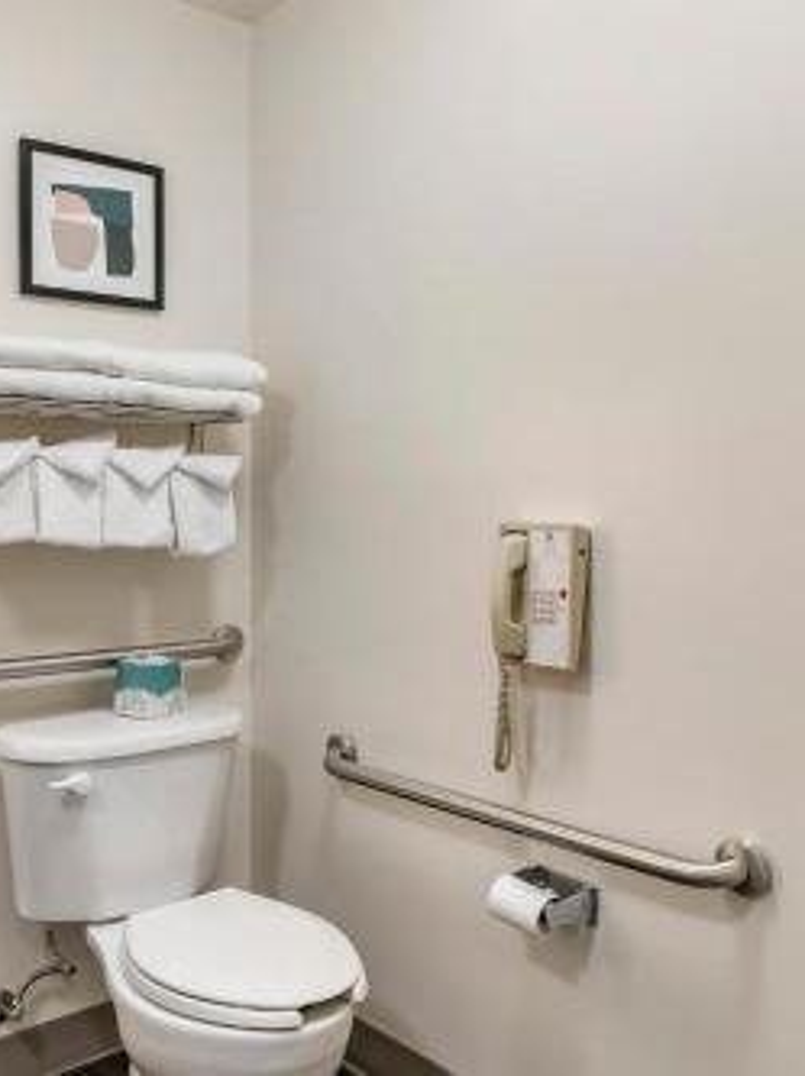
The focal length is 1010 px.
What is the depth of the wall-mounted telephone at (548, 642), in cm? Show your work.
Edges: (519, 521), (505, 771)
Actual span across the view ≈ 39.8 cm
Span in the image = sqrt((519 - 505)^2 + (771 - 521)^2) = 250 px
Distance = focal length * actual span / span in the image = 1010 * 39.8 / 250 = 160.8 cm
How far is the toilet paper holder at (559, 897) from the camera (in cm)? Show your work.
Edges: (513, 872), (596, 925)
Actual span across the view ≈ 15.1 cm
Span in the image = sqrt((596 - 513)^2 + (925 - 872)^2) = 98 px
Distance = focal length * actual span / span in the image = 1010 * 15.1 / 98 = 155.6 cm
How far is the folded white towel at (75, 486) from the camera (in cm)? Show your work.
Edges: (75, 439), (75, 546)
Actual span across the view ≈ 19.4 cm
Span in the image = 546 - 439 = 107 px
Distance = focal length * actual span / span in the image = 1010 * 19.4 / 107 = 183.1 cm
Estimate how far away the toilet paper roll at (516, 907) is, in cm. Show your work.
Edges: (487, 889), (545, 914)
Actual span across the view ≈ 9.5 cm
Span in the image = sqrt((545 - 487)^2 + (914 - 889)^2) = 63 px
Distance = focal length * actual span / span in the image = 1010 * 9.5 / 63 = 152.3 cm
